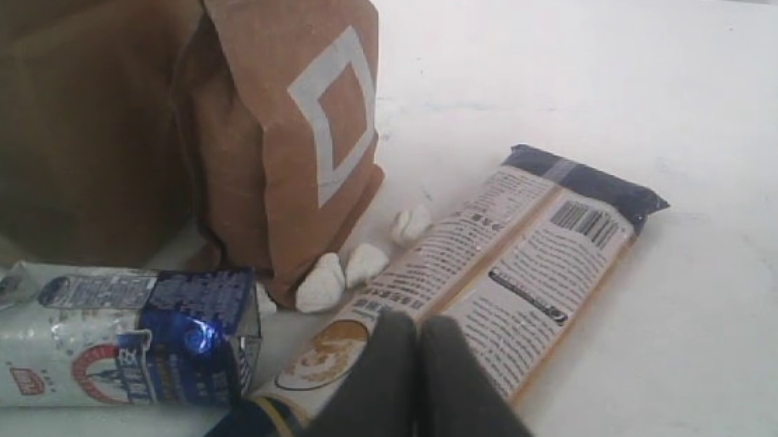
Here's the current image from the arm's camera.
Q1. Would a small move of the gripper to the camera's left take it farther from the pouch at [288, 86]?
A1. no

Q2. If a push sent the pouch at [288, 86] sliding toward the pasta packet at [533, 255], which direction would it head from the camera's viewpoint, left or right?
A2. right

